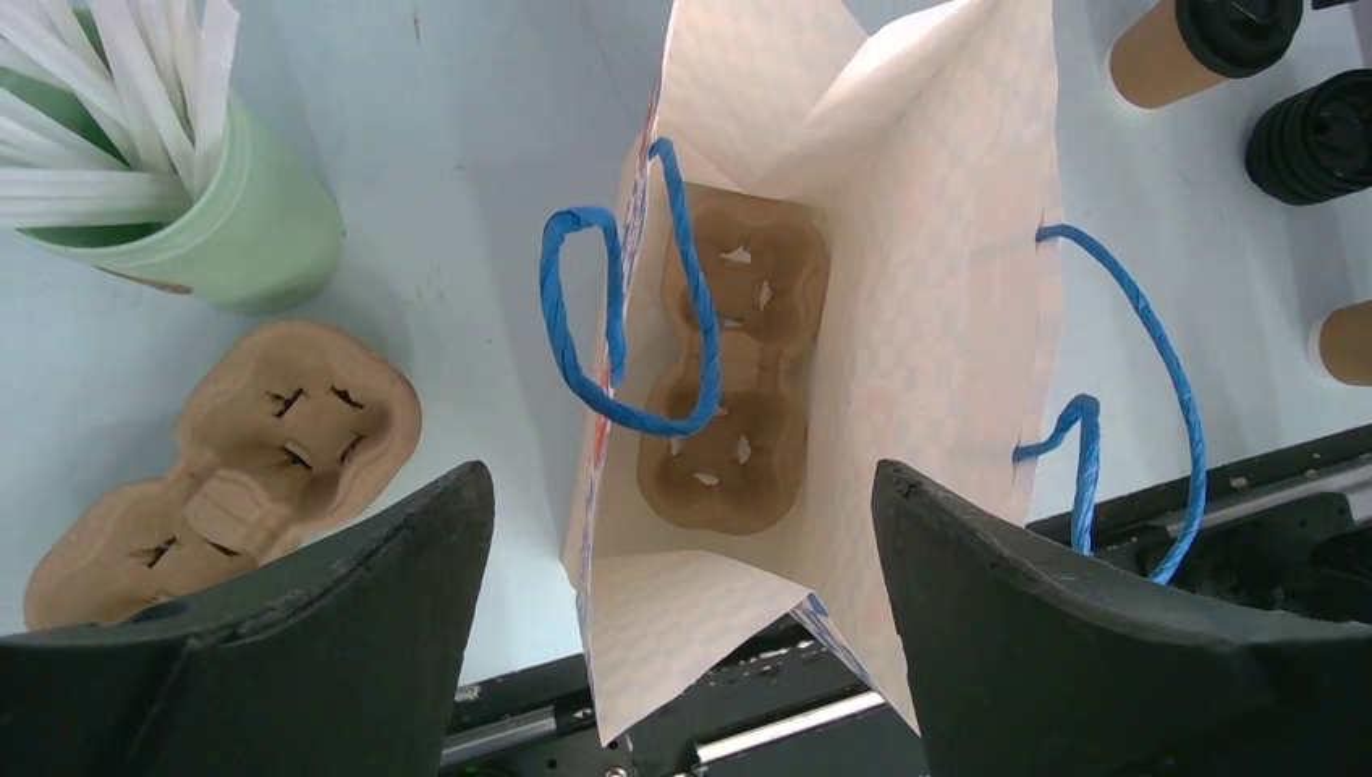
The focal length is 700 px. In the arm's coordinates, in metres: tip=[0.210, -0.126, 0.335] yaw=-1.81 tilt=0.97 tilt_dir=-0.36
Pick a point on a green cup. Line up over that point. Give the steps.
Green cup: pixel (245, 254)
Going straight down, the gripper lands at: (600, 454)
Error right in the image ~ -0.184 m
Error up in the image ~ 0.102 m
Image right, in the arm's axes = (cos(yaw), sin(yaw)) = (cos(-1.81), sin(-1.81)) = (-0.237, -0.972)
Image up, in the arm's axes = (-sin(yaw), cos(yaw)) = (0.972, -0.237)
Move = error right * image right + error up * image up = -0.184 * (-0.237, -0.972) + 0.102 * (0.972, -0.237) = (0.143, 0.155) m
New position = tip + move = (0.210, -0.126) + (0.143, 0.155) = (0.353, 0.029) m
Distance to move = sqrt(0.143**2 + 0.155**2) = 0.211 m
Lined up before the move (within 0.02 m)? 0.211 >= 0.02, so no
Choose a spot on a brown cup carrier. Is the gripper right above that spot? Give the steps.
Brown cup carrier: pixel (298, 424)
Going straight down, the gripper lands at: (600, 454)
Error right in the image ~ -0.181 m
Error up in the image ~ 0.019 m
Image right, in the arm's axes = (cos(yaw), sin(yaw)) = (cos(-1.81), sin(-1.81)) = (-0.237, -0.972)
Image up, in the arm's axes = (-sin(yaw), cos(yaw)) = (0.972, -0.237)
Move = error right * image right + error up * image up = -0.181 * (-0.237, -0.972) + 0.019 * (0.972, -0.237) = (0.061, 0.171) m
New position = tip + move = (0.210, -0.126) + (0.061, 0.171) = (0.271, 0.045) m
Distance to move = sqrt(0.061**2 + 0.171**2) = 0.182 m
Lined up (within 0.02 m)? 0.182 >= 0.02, so no
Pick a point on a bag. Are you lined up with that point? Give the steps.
Bag: pixel (884, 130)
Going straight down, the gripper lands at: (600, 454)
Error right in the image ~ 0.134 m
Error up in the image ~ 0.167 m
Image right, in the arm's axes = (cos(yaw), sin(yaw)) = (cos(-1.81), sin(-1.81)) = (-0.237, -0.972)
Image up, in the arm's axes = (-sin(yaw), cos(yaw)) = (0.972, -0.237)
Move = error right * image right + error up * image up = 0.134 * (-0.237, -0.972) + 0.167 * (0.972, -0.237) = (0.131, -0.170) m
New position = tip + move = (0.210, -0.126) + (0.131, -0.170) = (0.341, -0.296) m
Distance to move = sqrt(0.131**2 + (-0.170)**2) = 0.215 m
Lined up (within 0.02 m)? 0.215 >= 0.02, so no
